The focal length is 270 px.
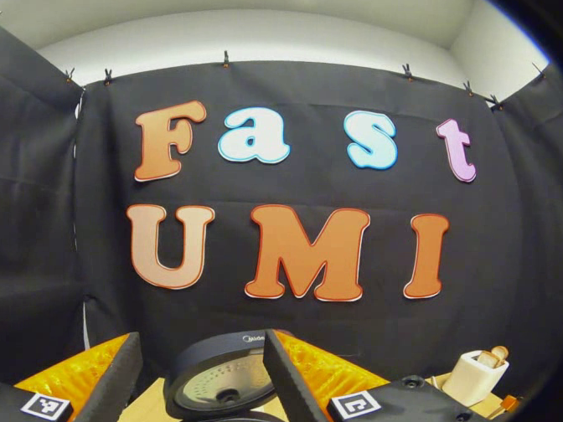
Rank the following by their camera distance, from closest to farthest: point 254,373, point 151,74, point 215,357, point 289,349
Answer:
point 289,349 < point 215,357 < point 254,373 < point 151,74

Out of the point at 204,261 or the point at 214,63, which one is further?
the point at 214,63

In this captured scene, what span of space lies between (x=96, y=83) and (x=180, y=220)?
33.33 inches

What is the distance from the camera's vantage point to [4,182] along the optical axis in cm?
45.1

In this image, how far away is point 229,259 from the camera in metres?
0.78

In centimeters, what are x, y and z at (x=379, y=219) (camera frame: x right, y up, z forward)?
(31.6, -2.8, 81.7)

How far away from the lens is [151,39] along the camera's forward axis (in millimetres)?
935

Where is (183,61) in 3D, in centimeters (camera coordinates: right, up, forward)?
(-35.7, 73.5, 92.2)

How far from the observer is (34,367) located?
1.392 ft

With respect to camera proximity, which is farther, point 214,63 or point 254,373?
point 214,63

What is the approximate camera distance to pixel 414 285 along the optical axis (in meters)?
0.79

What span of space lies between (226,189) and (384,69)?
0.93 meters

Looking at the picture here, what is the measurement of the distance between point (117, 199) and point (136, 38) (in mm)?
961

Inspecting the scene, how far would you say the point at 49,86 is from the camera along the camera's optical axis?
0.63m

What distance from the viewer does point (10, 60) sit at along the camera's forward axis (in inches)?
15.38

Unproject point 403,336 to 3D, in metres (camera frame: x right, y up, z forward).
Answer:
(0.459, -0.457, 0.763)

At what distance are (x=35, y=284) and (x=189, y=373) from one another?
0.69 meters

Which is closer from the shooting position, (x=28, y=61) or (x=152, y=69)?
(x=28, y=61)

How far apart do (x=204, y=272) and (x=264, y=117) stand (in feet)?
2.00

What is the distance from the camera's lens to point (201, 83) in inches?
34.94

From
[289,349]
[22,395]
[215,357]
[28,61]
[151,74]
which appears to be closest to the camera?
[22,395]

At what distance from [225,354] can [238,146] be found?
71.8 centimetres

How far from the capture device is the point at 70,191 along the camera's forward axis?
0.78 m
